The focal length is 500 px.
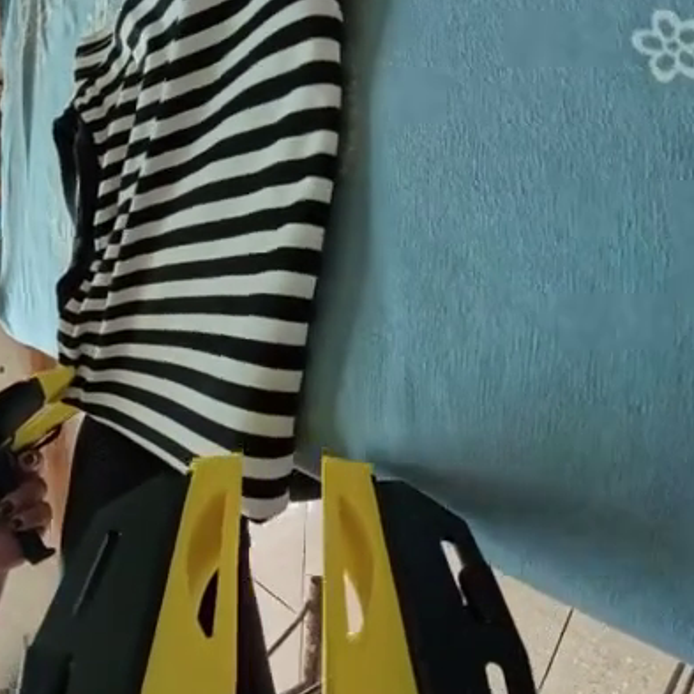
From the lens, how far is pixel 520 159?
173 millimetres

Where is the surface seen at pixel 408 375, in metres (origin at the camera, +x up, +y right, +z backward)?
(-0.011, 0.026, -0.211)

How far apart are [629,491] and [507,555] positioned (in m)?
0.055

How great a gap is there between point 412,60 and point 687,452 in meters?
0.183

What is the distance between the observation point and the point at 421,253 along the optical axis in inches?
8.11

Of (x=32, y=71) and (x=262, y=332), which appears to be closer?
(x=262, y=332)

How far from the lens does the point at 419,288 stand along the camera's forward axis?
0.207m

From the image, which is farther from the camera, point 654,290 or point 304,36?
point 304,36

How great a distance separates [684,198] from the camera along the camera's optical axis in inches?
5.27

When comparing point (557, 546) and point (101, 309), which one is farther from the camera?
point (101, 309)

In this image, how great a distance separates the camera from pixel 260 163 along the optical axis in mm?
260

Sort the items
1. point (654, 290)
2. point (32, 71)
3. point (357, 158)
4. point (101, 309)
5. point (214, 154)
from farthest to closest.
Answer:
point (32, 71) → point (101, 309) → point (214, 154) → point (357, 158) → point (654, 290)

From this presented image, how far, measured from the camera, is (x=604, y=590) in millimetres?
148

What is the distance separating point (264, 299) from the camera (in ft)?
0.819

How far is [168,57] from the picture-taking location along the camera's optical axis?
1.003 ft

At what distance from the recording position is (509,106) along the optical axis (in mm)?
175

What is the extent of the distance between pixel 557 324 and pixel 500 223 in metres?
0.042

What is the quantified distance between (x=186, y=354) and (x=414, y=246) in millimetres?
157

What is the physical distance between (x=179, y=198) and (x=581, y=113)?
0.805 ft

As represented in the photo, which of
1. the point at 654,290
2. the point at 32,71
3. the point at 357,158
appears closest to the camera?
the point at 654,290

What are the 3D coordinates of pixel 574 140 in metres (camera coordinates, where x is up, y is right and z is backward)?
(0.073, 0.077, -0.159)

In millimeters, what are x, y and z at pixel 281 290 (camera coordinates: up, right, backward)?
(28, -31, -242)

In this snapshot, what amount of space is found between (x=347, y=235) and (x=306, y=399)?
84 millimetres
